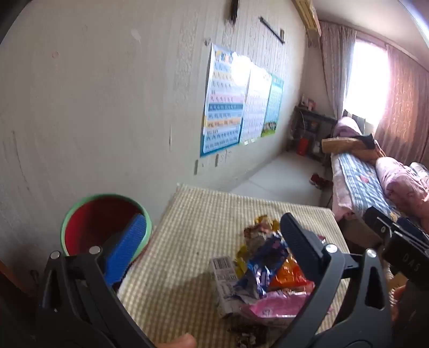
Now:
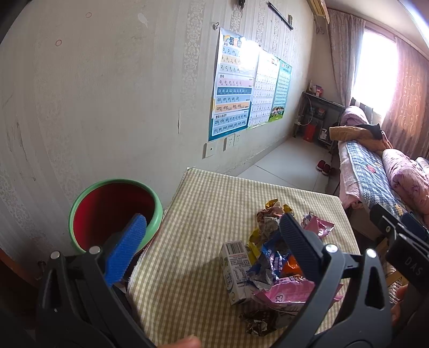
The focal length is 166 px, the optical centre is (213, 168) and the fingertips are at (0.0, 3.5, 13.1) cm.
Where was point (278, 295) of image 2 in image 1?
[264, 310]
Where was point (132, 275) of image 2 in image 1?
[120, 288]
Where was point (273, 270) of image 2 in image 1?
[260, 285]
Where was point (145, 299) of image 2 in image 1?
[133, 311]
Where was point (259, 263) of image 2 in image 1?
[245, 278]
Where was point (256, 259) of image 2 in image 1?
[243, 274]
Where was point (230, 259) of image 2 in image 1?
[217, 274]
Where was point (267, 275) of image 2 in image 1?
[255, 290]
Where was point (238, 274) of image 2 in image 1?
[225, 289]
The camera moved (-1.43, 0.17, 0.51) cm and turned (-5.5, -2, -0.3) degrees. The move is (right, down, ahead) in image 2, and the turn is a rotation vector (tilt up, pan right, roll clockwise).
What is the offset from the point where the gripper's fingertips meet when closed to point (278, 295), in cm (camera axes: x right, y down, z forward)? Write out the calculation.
In image 1: (264, 310)
Lens distortion: too large to triangulate
Estimated depth ~ 16.1 cm
Right of the camera ~ 8.8 cm
Down from the camera ~ 17.2 cm
From the fingertips = (right, down, depth) - fingertips = (8.8, 17.2, 16.1) - (0.0, 3.5, 13.1) = (8.8, 13.7, 3.0) cm
If I closed now, would that point be between the fingertips? no
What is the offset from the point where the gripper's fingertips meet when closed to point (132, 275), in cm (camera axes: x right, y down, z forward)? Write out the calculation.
In image 1: (120, 288)
Lens distortion: too large to triangulate
Estimated depth ~ 21.3 cm
Right of the camera ~ -13.9 cm
Down from the camera ~ 18.4 cm
From the fingertips = (right, down, depth) - fingertips = (-13.9, 18.4, 21.3) - (0.0, 3.5, 13.1) = (-13.9, 14.9, 8.2) cm
If I closed now, would that point be between the fingertips? no
